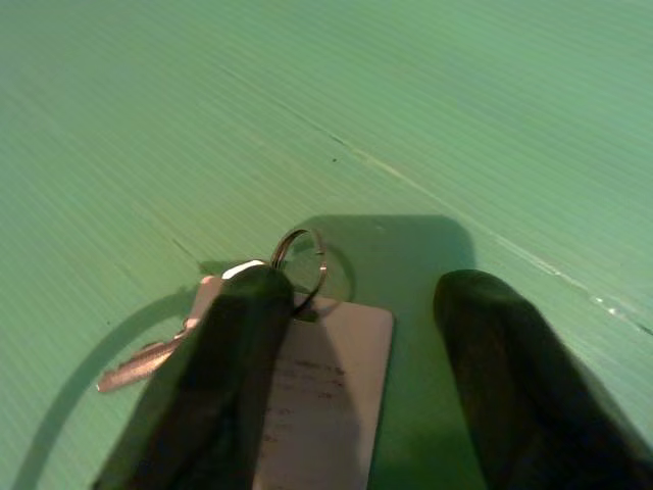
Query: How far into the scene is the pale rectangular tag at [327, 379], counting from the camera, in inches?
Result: 3.8 inches
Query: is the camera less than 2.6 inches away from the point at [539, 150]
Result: no
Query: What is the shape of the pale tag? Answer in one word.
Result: Rectangular
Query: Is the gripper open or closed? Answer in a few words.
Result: It is open.
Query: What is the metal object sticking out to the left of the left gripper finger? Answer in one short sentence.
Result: It is a key.
